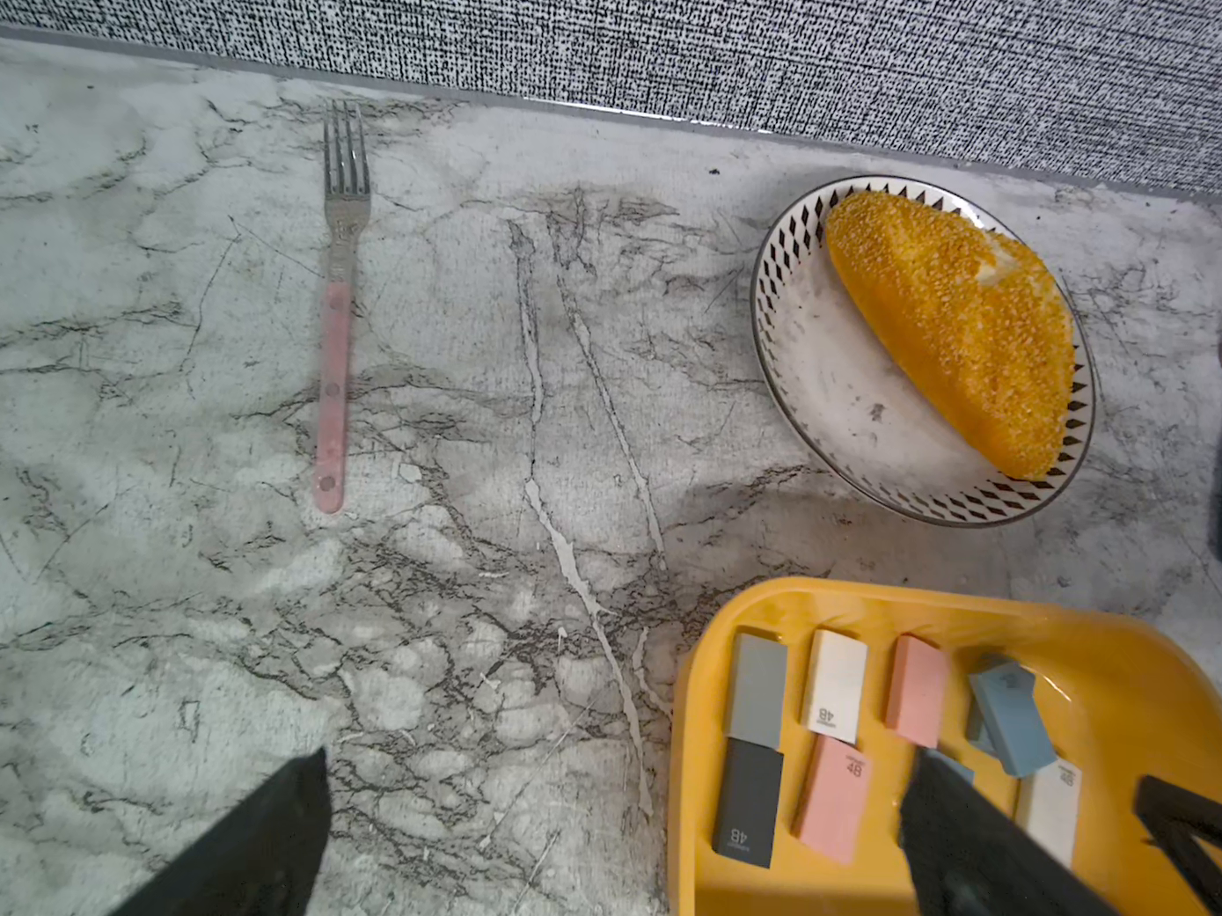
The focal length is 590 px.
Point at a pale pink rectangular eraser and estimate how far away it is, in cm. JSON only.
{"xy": [839, 773], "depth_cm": 26.8}
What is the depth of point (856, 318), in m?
0.354
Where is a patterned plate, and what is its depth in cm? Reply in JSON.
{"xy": [857, 409], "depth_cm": 33.6}
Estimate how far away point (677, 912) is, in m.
0.200
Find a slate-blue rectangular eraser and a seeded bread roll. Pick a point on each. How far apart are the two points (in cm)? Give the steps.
Slate-blue rectangular eraser: at (1003, 688), depth ~ 29.0 cm
Seeded bread roll: at (956, 296), depth ~ 28.8 cm
Difference in the image plane ~ 18.2 cm
Depth difference = 29.0 - 28.8 = 0.2 cm
Distance = sqrt(difference in the image plane**2 + depth difference**2) = sqrt(18.2**2 + 0.2**2) = 18.2 cm
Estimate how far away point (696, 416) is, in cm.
32.8
